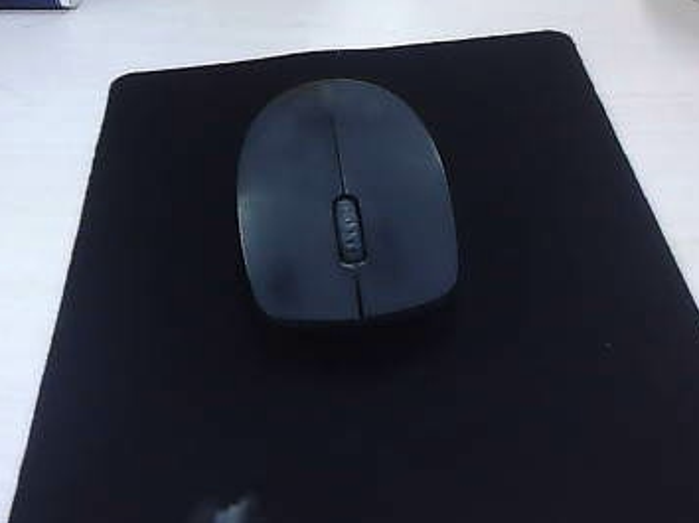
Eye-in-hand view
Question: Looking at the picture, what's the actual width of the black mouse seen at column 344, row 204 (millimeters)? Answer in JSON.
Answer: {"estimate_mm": 61}

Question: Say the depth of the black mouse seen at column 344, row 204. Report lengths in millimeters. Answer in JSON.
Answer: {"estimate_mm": 254}

